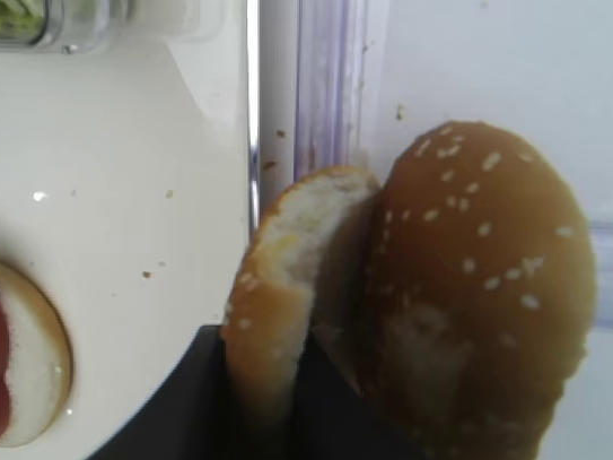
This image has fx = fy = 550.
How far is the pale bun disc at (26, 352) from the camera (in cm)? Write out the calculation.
Actual span ≈ 7.2 cm
Edges: (17, 272), (36, 439)
Span in pixels = √((36 − 17)² + (439 − 272)²) = 168 px
Depth = focal length × actual span / span in pixels = 550 × 7.2 / 168 = 23.6 cm
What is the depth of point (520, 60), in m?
0.156
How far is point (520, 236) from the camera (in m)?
0.099
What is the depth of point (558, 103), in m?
0.157
